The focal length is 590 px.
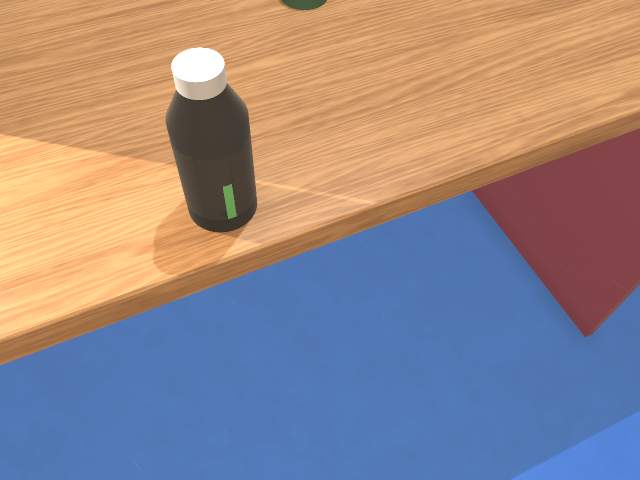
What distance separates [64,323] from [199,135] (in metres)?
0.16

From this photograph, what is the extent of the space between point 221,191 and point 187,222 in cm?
5.6

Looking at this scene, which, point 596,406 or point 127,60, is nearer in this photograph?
point 127,60

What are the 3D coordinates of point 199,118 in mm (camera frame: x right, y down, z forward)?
(-70, -71, 343)

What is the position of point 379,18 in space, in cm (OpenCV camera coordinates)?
(5.8, -21.7, 57.5)

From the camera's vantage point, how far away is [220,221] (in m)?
0.41

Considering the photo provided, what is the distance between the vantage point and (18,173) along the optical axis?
0.45 metres

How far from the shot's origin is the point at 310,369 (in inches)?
42.93

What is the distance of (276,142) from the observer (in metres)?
0.48

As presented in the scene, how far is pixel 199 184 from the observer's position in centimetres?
38.3

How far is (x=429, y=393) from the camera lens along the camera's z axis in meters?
1.07

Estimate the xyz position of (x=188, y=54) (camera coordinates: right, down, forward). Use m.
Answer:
(-0.076, -0.107, 0.338)

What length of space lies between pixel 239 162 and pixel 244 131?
2.2 centimetres

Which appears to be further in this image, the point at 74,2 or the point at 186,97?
the point at 74,2

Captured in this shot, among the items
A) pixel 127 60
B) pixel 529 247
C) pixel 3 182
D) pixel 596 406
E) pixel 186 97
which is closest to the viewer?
pixel 186 97

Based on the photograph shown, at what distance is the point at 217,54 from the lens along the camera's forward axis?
0.34 m

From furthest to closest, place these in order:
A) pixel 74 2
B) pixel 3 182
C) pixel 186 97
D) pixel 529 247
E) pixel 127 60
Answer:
1. pixel 529 247
2. pixel 74 2
3. pixel 127 60
4. pixel 3 182
5. pixel 186 97

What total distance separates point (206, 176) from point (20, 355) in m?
0.18

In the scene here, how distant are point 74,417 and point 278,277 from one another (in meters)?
0.45

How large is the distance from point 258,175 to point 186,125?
11.6 centimetres

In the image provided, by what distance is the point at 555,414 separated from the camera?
1.05 metres

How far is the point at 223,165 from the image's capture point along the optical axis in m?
0.37
